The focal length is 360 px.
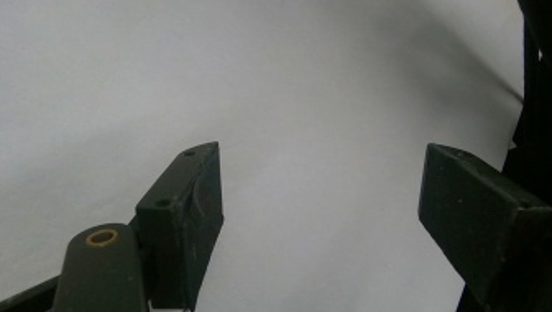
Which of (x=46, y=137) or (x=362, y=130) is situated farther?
(x=362, y=130)

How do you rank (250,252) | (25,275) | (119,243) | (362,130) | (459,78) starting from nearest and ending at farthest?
(119,243) < (25,275) < (250,252) < (362,130) < (459,78)

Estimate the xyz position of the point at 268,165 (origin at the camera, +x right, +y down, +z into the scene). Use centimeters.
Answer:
(-0.3, 0.4, 16.9)

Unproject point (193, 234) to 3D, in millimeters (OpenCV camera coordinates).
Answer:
(-18, 17, 77)

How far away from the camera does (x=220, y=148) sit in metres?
0.16

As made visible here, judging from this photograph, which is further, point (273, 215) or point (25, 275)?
point (273, 215)

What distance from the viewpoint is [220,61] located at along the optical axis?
0.18 metres

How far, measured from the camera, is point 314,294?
0.15m

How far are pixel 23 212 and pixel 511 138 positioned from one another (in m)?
0.33

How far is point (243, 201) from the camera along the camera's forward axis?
156 millimetres

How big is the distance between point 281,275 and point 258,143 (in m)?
0.06

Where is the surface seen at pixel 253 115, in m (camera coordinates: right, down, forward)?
(-0.011, -0.020, 0.176)

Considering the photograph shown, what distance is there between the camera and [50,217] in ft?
0.40

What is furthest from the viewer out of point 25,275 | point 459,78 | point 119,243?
point 459,78

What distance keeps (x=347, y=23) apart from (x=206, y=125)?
0.14 metres

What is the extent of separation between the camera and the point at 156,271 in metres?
0.07

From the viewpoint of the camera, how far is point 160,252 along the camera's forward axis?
70 millimetres

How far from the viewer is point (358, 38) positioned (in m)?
0.24

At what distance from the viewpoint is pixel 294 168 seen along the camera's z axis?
17.6cm

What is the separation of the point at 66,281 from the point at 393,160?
0.617 feet

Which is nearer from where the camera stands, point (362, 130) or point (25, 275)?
point (25, 275)

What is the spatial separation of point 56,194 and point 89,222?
1.4cm

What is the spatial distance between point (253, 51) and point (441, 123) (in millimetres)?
146
